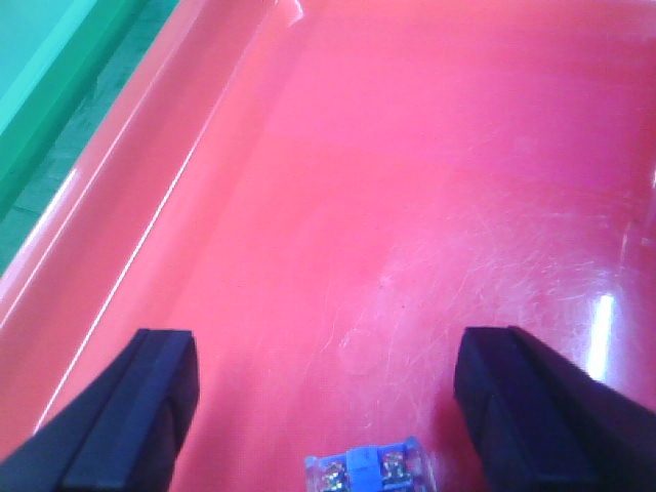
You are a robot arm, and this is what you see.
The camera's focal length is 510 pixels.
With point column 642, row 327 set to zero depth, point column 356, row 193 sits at 4cm.
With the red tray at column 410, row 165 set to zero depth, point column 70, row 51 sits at 6cm.
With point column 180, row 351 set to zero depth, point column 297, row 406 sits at 5cm.
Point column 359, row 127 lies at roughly 19cm from the camera.
